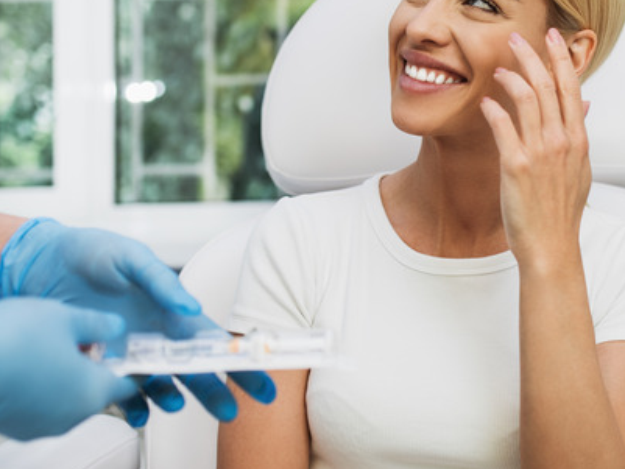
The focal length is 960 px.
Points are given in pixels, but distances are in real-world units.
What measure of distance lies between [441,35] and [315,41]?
23cm

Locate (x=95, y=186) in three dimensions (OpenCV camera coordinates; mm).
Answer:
(-453, -102, 2069)

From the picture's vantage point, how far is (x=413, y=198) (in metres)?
1.09

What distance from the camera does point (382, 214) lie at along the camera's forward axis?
1084 millimetres

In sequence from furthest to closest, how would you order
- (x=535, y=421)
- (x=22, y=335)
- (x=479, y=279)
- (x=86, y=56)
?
(x=86, y=56) > (x=479, y=279) > (x=535, y=421) > (x=22, y=335)

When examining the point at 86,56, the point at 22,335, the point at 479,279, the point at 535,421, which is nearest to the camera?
the point at 22,335

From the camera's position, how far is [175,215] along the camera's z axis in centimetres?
208

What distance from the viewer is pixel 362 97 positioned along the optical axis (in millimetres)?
1165

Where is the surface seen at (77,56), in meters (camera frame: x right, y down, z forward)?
(-0.48, -0.37, 2.03)

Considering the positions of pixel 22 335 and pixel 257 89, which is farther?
pixel 257 89

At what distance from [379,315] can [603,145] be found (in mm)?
363

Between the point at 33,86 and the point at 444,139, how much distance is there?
1376 mm

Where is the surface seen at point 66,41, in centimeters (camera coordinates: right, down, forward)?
(-51, -40, 203)

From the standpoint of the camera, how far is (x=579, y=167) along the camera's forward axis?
36.2 inches

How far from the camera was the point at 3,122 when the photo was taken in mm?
2205

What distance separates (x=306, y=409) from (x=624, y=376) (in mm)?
331

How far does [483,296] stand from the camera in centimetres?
102

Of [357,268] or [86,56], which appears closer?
[357,268]

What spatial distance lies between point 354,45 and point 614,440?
566 millimetres

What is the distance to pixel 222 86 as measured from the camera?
2193mm

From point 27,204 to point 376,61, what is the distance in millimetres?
1100

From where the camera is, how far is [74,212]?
2051mm

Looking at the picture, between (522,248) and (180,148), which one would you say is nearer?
(522,248)
